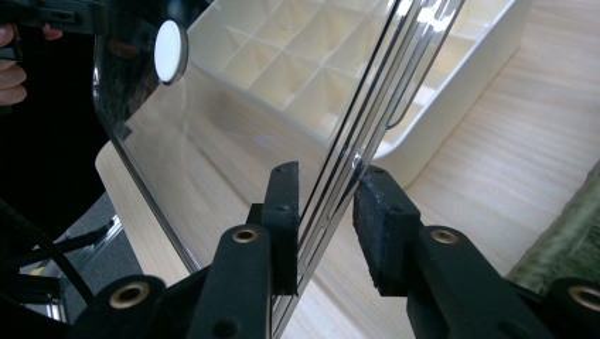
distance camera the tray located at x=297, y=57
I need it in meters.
0.314 m.
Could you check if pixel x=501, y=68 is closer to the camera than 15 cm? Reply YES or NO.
NO.
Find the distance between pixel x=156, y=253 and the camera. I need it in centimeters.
32.4 cm.
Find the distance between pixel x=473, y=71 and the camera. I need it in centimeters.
20.4 cm.
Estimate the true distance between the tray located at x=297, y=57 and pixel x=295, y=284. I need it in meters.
0.277 m.
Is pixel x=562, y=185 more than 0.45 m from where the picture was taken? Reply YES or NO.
NO.
